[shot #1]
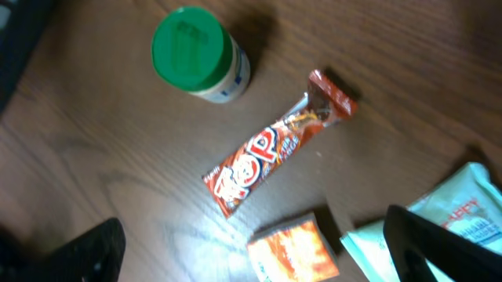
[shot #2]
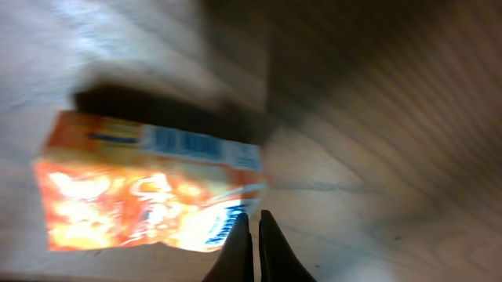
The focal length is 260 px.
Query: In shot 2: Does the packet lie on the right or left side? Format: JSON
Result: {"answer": "left"}
